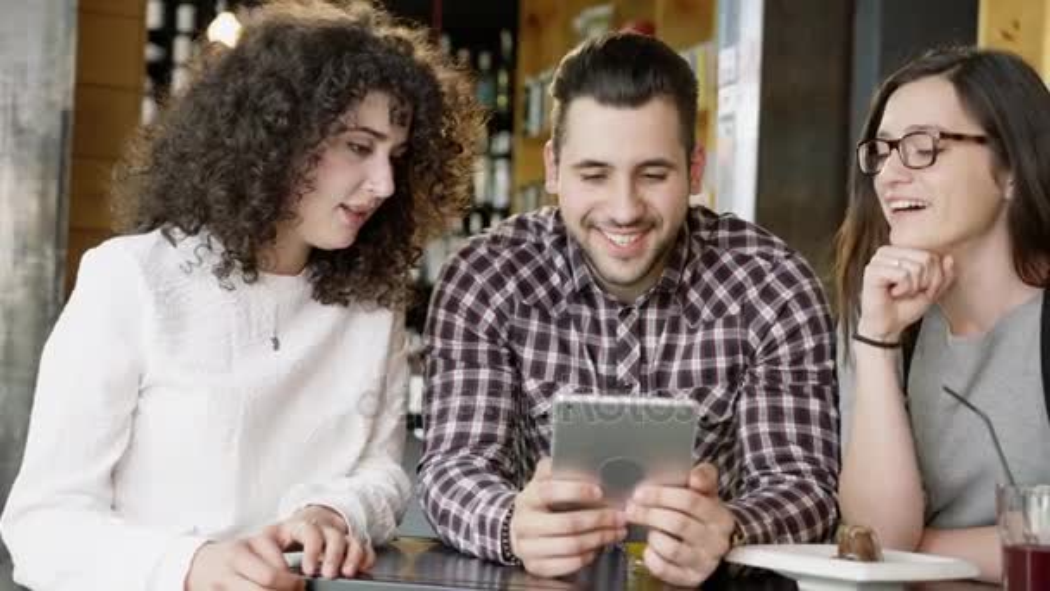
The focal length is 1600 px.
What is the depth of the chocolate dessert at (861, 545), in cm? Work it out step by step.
Edges: (836, 543), (878, 543)
Actual size ≈ 4.7 cm
Size in pixels = 878 - 836 = 42 px
Distance from the camera = focal length · actual size / size in pixels = 1600 · 4.7 / 42 = 179.0 cm
